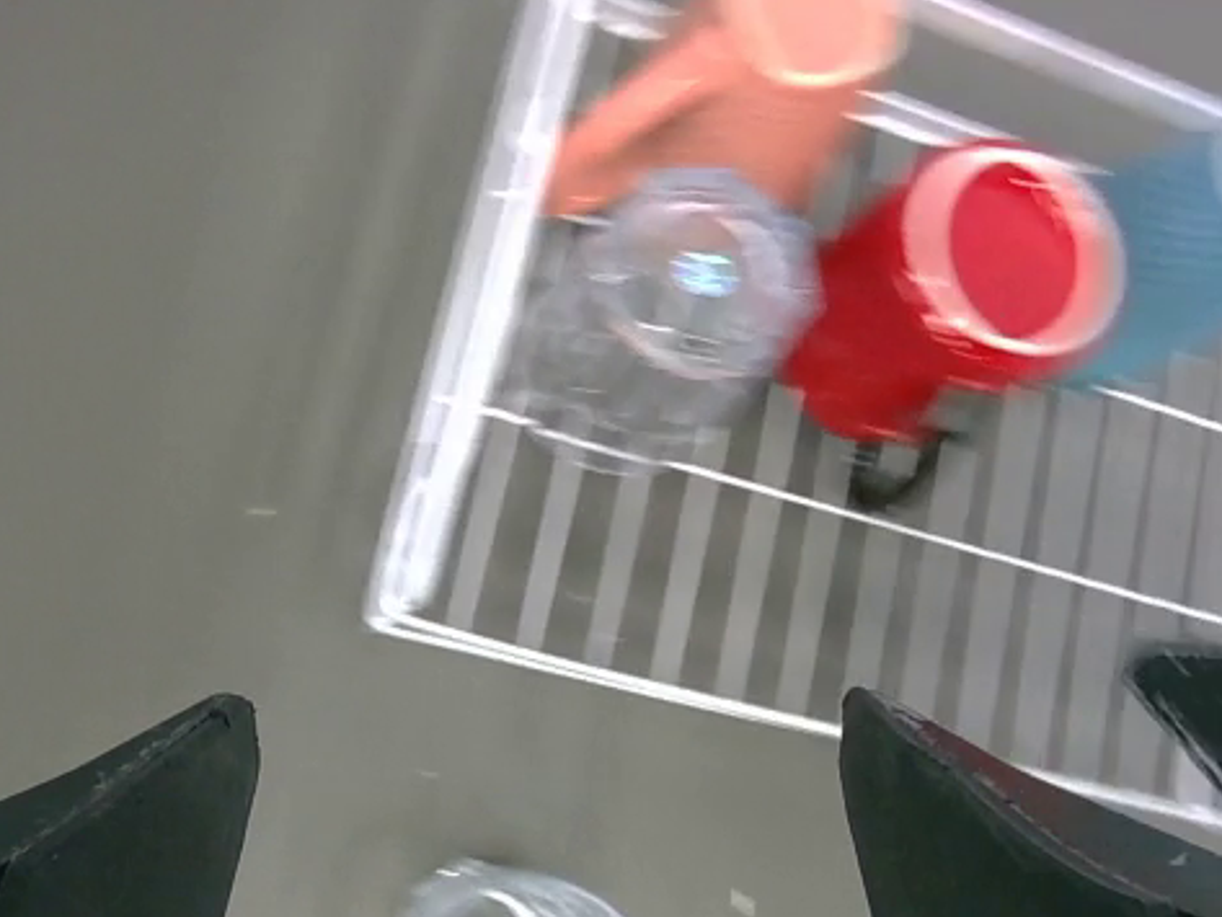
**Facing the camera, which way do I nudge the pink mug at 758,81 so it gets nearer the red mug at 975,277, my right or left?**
left

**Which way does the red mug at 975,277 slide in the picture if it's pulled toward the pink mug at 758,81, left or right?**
left

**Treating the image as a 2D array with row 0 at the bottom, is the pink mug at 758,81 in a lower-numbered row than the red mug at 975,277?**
no

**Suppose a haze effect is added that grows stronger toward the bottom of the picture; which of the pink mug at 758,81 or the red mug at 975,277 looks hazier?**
the red mug

